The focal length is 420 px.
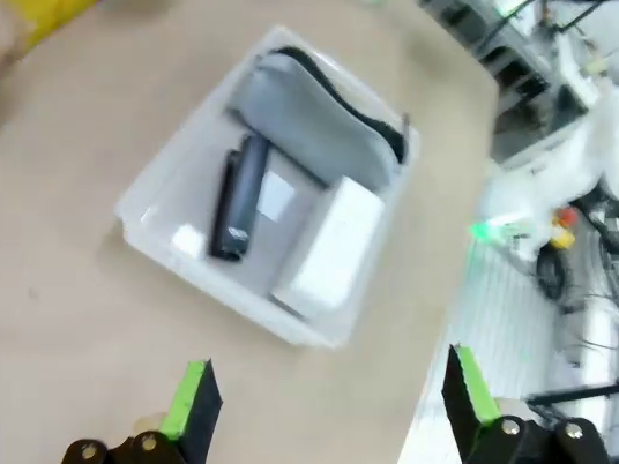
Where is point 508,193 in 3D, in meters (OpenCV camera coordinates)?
(0.397, -0.078, 0.770)

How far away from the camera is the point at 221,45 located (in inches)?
18.74

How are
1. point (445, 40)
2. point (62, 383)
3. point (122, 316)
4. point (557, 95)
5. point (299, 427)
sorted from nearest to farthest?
1. point (62, 383)
2. point (122, 316)
3. point (299, 427)
4. point (445, 40)
5. point (557, 95)

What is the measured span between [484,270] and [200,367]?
756 millimetres

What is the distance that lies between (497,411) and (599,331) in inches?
36.25

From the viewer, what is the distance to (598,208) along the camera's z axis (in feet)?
3.187

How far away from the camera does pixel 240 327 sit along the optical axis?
380mm

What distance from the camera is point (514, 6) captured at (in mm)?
1250

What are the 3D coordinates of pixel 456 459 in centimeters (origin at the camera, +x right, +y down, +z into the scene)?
(25.7, 39.2, 62.0)

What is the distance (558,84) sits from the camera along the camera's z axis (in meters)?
1.351

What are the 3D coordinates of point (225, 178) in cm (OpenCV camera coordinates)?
(-8.4, -5.4, 41.3)

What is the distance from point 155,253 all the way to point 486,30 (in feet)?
4.810

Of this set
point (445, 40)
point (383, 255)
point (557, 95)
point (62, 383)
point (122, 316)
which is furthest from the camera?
point (557, 95)

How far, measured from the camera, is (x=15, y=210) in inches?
12.08

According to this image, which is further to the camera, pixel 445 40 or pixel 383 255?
pixel 445 40

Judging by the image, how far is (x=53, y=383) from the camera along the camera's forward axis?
0.920 ft

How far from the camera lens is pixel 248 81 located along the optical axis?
0.408 metres

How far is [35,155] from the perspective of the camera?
12.98 inches

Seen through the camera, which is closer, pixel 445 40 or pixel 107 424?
pixel 107 424

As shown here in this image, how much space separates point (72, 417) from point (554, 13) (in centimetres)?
224.5

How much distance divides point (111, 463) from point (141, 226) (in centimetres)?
22.9

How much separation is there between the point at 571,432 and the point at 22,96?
0.474m

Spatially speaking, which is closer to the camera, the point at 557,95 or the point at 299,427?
the point at 299,427
